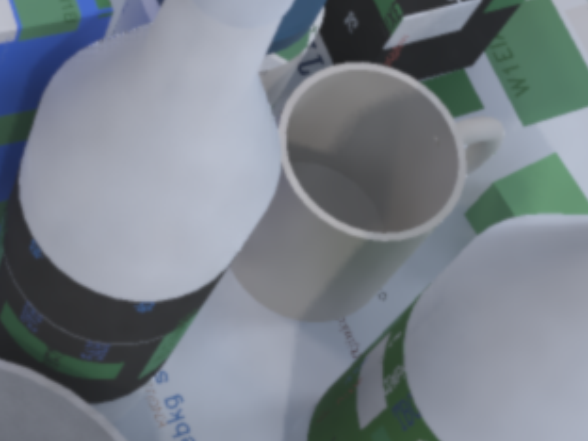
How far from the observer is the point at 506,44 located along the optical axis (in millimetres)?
795

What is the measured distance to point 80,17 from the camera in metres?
0.53

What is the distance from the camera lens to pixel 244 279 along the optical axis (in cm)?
70.7

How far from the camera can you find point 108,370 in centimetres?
59.6
